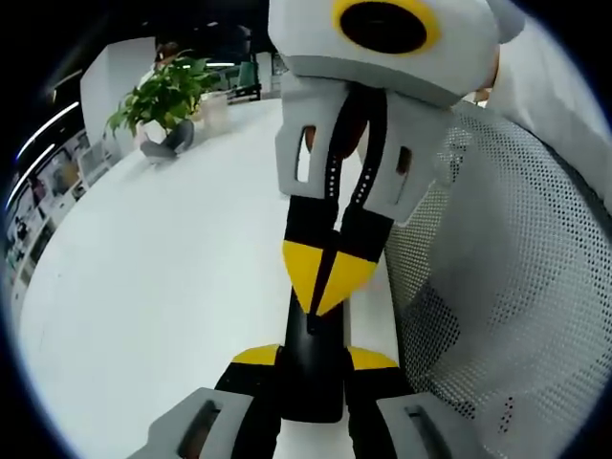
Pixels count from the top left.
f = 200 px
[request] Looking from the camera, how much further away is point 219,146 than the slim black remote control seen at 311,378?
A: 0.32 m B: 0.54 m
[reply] A
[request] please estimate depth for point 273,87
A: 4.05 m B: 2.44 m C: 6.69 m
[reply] A
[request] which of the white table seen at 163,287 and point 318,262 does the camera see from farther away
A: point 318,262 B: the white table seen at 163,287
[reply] B
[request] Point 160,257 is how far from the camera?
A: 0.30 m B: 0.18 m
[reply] B
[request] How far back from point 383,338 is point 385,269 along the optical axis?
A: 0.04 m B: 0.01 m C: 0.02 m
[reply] A
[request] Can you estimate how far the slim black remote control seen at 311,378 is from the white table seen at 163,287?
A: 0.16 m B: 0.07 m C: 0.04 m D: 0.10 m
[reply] A
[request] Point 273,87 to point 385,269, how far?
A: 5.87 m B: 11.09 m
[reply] A
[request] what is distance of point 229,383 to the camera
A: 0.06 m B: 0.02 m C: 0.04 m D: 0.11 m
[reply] A
